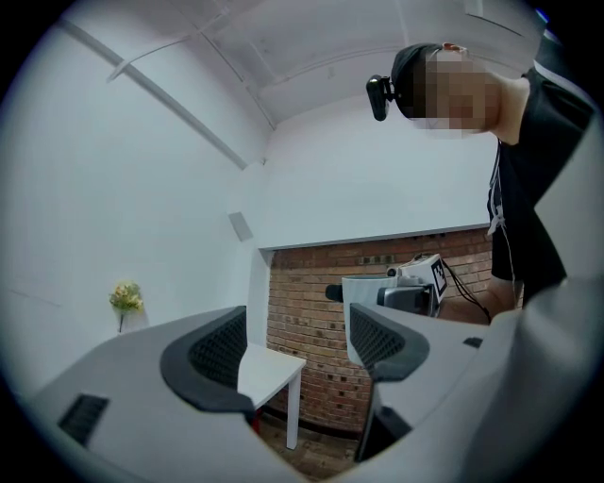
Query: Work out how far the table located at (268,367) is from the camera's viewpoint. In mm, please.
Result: The depth is 512 millimetres.
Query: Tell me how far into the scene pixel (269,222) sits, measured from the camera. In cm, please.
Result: 103.7 centimetres or so.
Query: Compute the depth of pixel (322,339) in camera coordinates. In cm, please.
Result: 77.0 centimetres from the camera.
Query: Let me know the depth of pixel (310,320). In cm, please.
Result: Depth: 84.1 centimetres.
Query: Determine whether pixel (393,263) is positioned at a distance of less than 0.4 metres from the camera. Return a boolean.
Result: False
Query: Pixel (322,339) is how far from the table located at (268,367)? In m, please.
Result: Around 0.382 metres.
